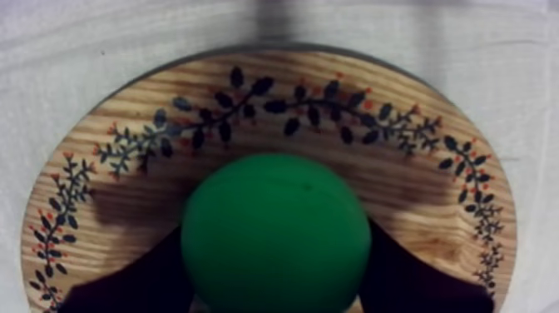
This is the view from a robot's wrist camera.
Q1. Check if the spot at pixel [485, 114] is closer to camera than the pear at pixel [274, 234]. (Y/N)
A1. N.

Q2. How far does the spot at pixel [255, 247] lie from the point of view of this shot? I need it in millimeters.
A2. Estimated at 86 millimeters.

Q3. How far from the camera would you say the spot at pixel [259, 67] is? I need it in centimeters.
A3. Its depth is about 11.4 centimeters.

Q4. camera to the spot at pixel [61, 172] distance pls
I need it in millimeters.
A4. Somewhere near 116 millimeters.

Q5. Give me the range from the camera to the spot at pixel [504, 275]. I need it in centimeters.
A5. About 16.2 centimeters.

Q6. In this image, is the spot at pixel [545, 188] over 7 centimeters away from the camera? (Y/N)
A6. Y.

